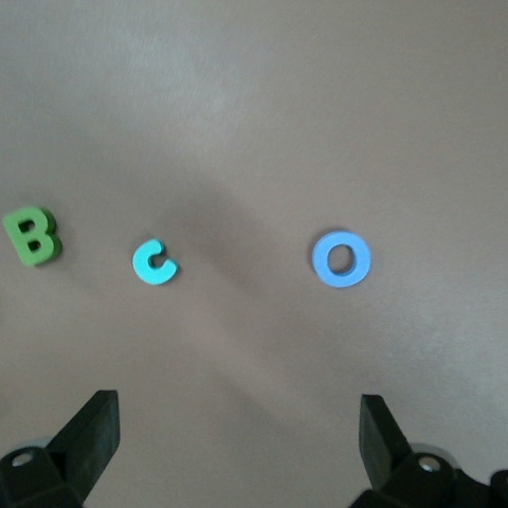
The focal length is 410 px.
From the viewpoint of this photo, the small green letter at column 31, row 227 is 9.4 in away.
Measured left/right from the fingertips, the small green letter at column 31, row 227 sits 5.0 in to the left.
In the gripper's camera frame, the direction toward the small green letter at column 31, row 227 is up.
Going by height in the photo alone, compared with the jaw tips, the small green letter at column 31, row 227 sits higher.
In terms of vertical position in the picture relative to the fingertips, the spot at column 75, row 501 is further down.
